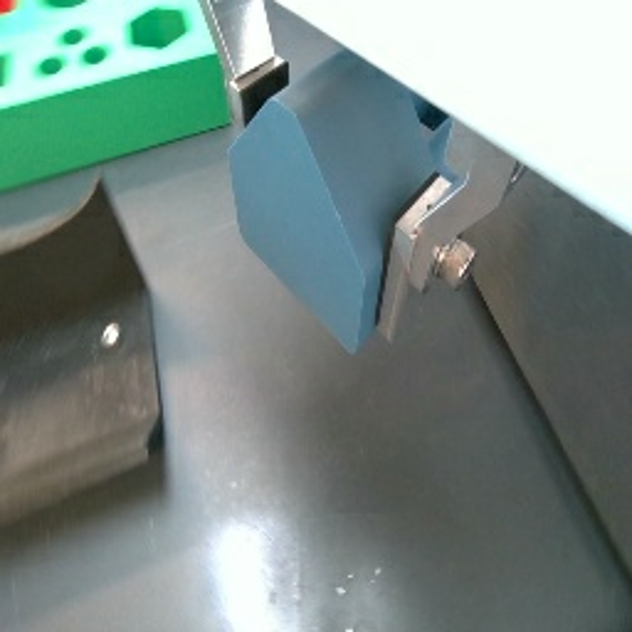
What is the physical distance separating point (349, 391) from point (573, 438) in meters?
0.120

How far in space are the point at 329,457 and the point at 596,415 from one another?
0.452ft

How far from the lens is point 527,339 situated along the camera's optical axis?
223 mm

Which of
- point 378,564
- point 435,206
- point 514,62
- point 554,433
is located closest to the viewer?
point 514,62

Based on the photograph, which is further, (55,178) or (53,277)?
(55,178)

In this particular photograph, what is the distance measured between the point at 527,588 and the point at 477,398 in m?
0.075

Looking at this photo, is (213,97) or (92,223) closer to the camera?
(92,223)

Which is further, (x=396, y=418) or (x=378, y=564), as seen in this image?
(x=396, y=418)

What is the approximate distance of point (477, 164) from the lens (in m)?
0.092

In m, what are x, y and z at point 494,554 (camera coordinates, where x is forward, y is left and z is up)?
(0.191, -0.093, -0.089)

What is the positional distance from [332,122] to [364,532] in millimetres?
151

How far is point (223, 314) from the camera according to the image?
252mm

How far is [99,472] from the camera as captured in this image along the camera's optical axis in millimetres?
174

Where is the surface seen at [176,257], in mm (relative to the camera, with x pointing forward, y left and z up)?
(272, 94, 31)

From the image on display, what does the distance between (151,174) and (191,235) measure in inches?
2.55

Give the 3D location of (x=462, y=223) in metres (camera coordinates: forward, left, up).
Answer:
(0.102, -0.041, 0.019)

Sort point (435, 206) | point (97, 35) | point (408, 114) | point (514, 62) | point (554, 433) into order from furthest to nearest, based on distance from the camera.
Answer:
point (97, 35) > point (554, 433) > point (408, 114) > point (435, 206) > point (514, 62)

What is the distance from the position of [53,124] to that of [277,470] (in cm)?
25.4

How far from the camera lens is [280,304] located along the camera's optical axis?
0.255 m

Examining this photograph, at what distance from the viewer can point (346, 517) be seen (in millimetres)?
199

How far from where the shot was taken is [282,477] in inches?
8.18

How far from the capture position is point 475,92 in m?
0.067

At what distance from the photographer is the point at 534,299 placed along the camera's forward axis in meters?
0.222
